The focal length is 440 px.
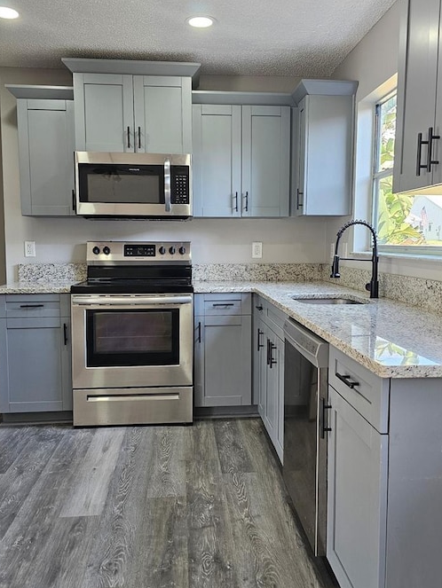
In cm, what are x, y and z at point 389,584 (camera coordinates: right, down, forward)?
(44, 75, 116)

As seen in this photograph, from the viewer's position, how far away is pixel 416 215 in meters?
2.30

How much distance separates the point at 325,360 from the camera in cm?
155

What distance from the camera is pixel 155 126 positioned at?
300 cm

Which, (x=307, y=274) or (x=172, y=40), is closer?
(x=172, y=40)

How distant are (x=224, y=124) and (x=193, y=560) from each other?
2641 mm

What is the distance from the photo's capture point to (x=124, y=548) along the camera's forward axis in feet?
5.95

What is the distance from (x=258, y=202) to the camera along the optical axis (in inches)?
126

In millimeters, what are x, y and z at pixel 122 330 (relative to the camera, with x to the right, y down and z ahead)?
(-648, 236, 2927)

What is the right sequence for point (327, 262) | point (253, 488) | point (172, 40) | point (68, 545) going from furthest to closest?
1. point (327, 262)
2. point (172, 40)
3. point (253, 488)
4. point (68, 545)

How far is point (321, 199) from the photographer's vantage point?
2.97 meters

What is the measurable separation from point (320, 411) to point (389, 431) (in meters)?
0.47

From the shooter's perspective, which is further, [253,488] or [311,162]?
[311,162]

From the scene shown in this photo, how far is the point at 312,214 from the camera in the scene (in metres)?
2.99

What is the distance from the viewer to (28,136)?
3.05 metres

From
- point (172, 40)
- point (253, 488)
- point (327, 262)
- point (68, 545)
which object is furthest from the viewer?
point (327, 262)

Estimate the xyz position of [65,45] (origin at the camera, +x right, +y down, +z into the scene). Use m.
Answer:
(-1.01, -1.61, 2.81)

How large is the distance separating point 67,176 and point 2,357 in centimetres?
131

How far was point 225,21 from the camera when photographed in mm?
2443

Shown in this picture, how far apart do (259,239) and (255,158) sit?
0.66 m

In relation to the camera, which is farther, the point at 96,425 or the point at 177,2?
the point at 96,425

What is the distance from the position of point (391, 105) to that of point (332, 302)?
4.29ft

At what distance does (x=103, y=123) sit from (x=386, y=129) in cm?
187
